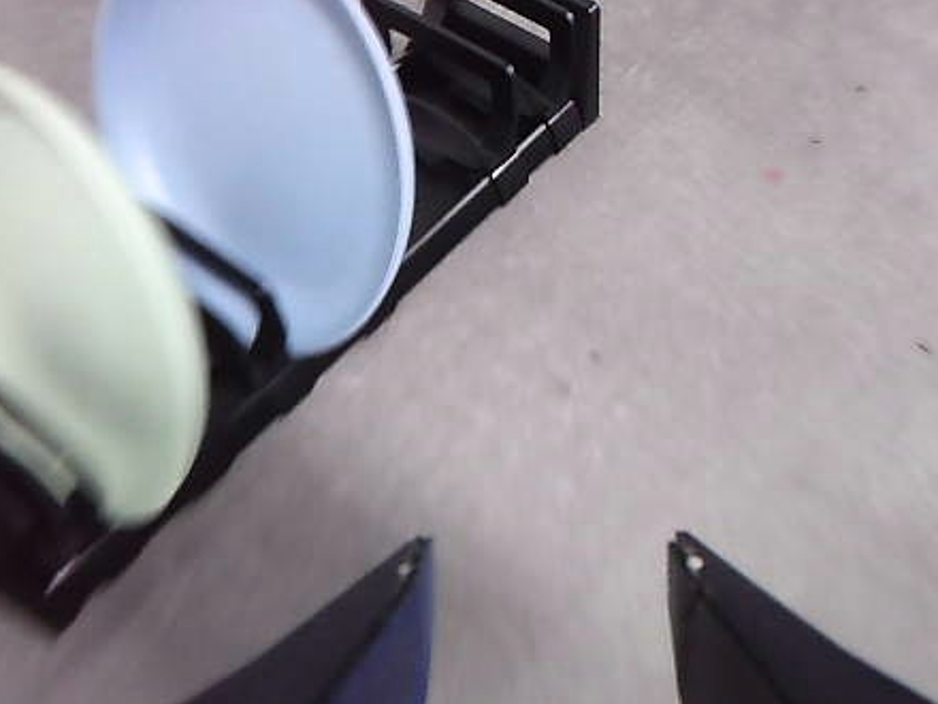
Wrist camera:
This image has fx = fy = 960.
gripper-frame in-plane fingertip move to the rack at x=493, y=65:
0.030 meters left and 0.046 meters up
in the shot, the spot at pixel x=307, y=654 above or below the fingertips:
below
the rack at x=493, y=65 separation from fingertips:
0.407 meters
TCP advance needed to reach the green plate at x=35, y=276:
0.292 meters
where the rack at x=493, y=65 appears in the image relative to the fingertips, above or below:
above
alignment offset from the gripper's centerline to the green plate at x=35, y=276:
0.222 meters left and 0.036 meters down
